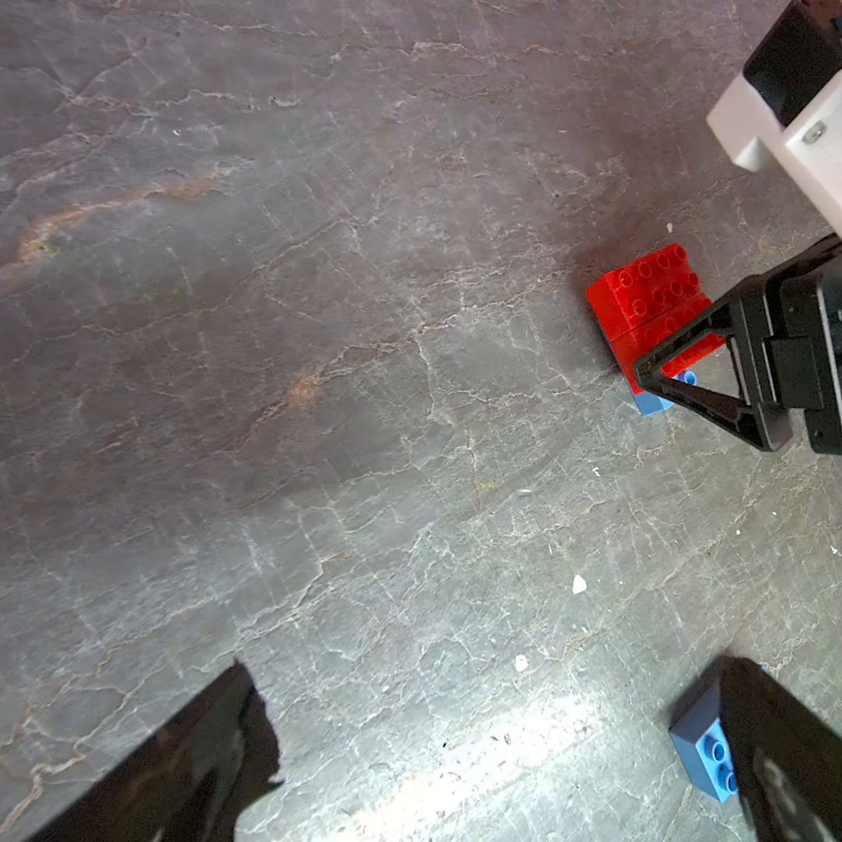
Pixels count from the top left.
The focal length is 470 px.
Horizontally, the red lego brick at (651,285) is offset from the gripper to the right.
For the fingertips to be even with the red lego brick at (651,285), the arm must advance 21 centimeters.
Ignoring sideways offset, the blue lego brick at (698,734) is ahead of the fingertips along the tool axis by 9 centimeters.
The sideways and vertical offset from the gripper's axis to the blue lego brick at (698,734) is 11 centimeters to the right and 16 centimeters down.
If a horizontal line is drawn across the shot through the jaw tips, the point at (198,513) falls above it.
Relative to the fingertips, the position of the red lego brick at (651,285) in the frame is higher.
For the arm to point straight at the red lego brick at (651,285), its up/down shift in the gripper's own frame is 3 centimeters up.
